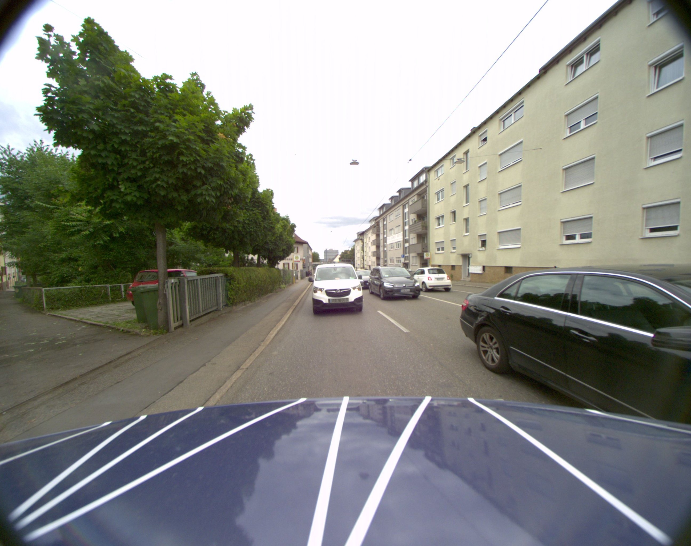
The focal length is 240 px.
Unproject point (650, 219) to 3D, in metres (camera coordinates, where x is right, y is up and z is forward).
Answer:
(12.61, 2.34, 10.08)

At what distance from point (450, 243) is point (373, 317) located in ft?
68.2

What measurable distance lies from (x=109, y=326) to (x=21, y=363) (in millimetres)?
2475

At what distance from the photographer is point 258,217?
8936 millimetres

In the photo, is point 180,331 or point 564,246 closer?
point 180,331

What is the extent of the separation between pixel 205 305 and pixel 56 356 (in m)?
2.95

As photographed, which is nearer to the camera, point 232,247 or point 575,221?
point 232,247

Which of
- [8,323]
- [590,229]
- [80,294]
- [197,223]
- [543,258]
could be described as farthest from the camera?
[543,258]

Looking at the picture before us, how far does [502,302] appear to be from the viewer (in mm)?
3743

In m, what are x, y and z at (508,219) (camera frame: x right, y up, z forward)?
(11.67, 4.08, 17.51)

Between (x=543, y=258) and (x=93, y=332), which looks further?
(x=543, y=258)

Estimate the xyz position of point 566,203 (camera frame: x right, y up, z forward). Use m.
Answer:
(12.09, 3.96, 13.34)

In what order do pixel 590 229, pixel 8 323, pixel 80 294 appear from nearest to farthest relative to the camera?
pixel 8 323
pixel 80 294
pixel 590 229

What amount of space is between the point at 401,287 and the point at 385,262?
138 feet

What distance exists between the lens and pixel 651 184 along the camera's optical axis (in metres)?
9.92

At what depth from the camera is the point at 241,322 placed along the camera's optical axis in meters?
7.46

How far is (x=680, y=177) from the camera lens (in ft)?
29.9

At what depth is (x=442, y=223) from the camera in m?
27.6

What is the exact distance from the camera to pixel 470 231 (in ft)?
71.9

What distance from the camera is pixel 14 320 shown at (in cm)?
941

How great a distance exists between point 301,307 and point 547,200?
15.6 m

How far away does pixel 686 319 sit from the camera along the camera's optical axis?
7.43 ft

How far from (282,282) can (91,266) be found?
11.3m
